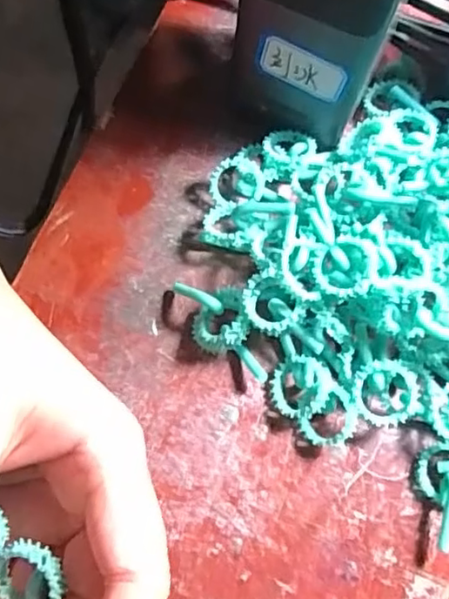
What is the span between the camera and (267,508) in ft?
0.742

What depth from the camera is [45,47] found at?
1265 millimetres

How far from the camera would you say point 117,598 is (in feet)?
0.521

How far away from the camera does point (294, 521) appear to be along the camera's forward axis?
226mm

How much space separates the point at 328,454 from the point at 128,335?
0.293ft

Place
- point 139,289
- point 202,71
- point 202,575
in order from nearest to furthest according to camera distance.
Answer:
point 202,575 < point 139,289 < point 202,71

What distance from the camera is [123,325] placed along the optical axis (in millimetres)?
245

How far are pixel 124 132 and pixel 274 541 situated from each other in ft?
0.605

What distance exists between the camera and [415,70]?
0.931 ft

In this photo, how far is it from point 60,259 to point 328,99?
0.418 ft

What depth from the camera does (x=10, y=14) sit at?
1.292 meters

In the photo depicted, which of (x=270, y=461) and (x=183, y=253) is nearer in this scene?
(x=270, y=461)

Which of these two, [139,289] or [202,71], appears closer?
[139,289]

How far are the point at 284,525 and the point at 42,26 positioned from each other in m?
1.318

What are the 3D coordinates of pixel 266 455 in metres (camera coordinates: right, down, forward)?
(0.015, 0.058, 0.232)

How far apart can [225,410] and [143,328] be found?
0.151 ft

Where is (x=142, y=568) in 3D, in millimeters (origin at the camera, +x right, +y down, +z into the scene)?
(-22, 70, 162)

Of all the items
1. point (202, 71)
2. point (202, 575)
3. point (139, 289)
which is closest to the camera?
point (202, 575)

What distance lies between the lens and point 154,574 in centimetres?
16.4

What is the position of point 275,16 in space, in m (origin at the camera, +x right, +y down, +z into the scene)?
(0.018, -0.102, 0.215)

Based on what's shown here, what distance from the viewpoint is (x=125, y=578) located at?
16.1 centimetres

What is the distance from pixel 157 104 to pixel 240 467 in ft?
0.557

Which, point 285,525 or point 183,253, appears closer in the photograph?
point 285,525
